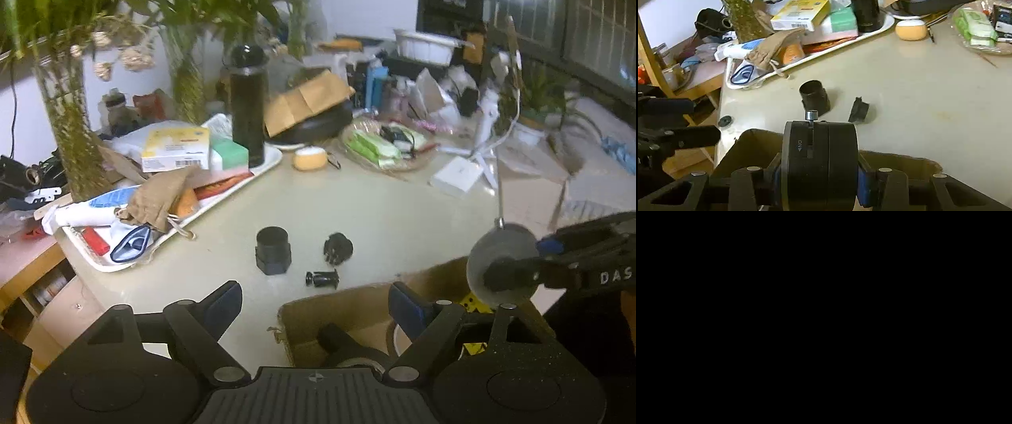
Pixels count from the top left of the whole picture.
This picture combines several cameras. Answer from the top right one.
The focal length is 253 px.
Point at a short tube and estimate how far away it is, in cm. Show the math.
Location: (814, 96)
Edge pixels: (808, 81), (820, 115)
Size in the image = √((820 − 808)² + (115 − 81)²) = 36 px
Real size ≈ 6.0 cm
Depth = focal length × real size ÷ size in the image = 253 × 6.0 ÷ 36 = 42.2 cm
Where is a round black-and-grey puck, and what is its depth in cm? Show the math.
Location: (818, 167)
Edge pixels: (780, 165), (858, 169)
Size in the image = √((858 − 780)² + (169 − 165)²) = 78 px
Real size ≈ 3.4 cm
Depth = focal length × real size ÷ size in the image = 253 × 3.4 ÷ 78 = 11.0 cm
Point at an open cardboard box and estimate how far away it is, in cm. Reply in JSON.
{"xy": [752, 144], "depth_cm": 31.8}
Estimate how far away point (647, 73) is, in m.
0.653
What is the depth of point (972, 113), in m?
0.322
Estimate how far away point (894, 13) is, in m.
0.597
